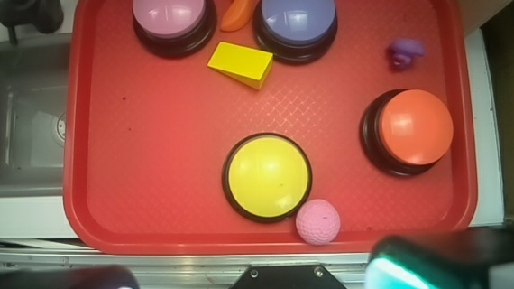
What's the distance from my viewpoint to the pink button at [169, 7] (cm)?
Roughly 27.2 centimetres
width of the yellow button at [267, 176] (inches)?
Roughly 3.2 inches
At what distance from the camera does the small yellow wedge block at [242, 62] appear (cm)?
Roughly 28.4 centimetres
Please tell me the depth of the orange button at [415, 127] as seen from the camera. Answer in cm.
Roughly 26.8 centimetres
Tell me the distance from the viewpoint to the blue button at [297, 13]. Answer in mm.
Roughly 270 millimetres
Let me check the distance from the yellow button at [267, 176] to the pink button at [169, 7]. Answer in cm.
Roughly 18.3 centimetres
